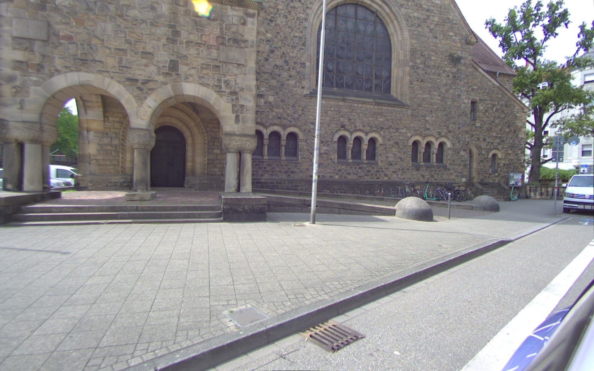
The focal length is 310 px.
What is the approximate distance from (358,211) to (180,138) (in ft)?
32.1

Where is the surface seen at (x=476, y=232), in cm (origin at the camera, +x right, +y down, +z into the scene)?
(498, 131, 832)

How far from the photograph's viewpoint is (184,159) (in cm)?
1556

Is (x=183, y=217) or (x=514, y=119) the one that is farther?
(x=514, y=119)

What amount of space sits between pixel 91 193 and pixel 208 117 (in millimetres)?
6077

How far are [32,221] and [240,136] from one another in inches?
223

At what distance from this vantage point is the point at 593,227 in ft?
33.7

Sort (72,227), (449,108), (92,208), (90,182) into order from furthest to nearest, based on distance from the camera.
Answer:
(449,108) → (90,182) → (92,208) → (72,227)

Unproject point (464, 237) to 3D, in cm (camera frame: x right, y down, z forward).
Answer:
(414, 129, 741)

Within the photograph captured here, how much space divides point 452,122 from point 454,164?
2690 mm

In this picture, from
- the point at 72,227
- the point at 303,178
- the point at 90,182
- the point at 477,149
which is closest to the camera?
the point at 72,227

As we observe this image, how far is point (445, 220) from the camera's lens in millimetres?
10211

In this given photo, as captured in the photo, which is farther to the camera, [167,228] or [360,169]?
[360,169]

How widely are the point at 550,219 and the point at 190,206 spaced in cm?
1333

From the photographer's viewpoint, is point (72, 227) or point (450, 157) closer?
point (72, 227)

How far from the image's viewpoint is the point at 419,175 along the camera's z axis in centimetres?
2039

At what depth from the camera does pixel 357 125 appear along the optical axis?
61.9 feet

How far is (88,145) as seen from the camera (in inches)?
533

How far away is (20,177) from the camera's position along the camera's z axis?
858 cm

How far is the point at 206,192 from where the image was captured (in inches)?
520

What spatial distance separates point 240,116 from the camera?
9.95 metres

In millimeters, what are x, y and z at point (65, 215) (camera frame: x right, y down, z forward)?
(-5560, 783, 7494)

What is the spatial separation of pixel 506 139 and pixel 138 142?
83.1 feet
